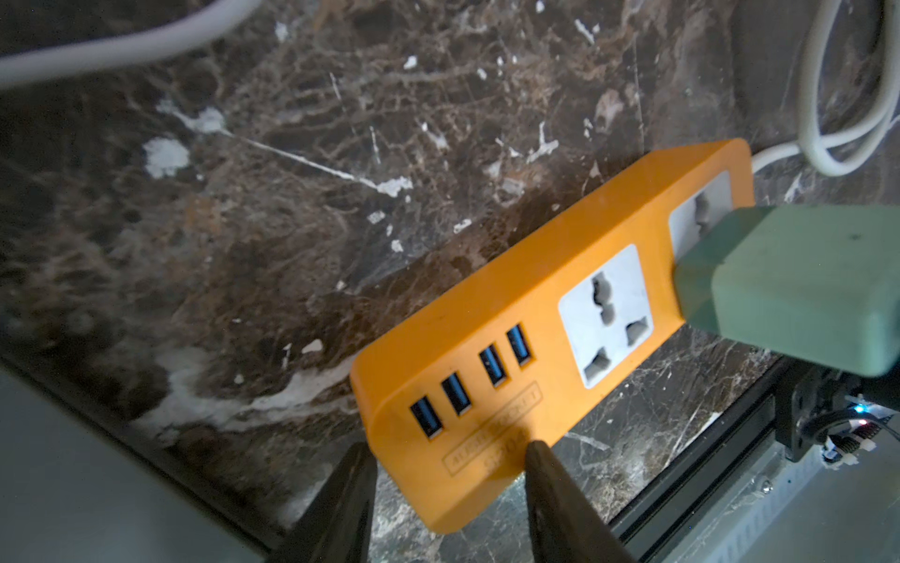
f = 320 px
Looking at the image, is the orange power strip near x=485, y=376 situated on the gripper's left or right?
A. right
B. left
A
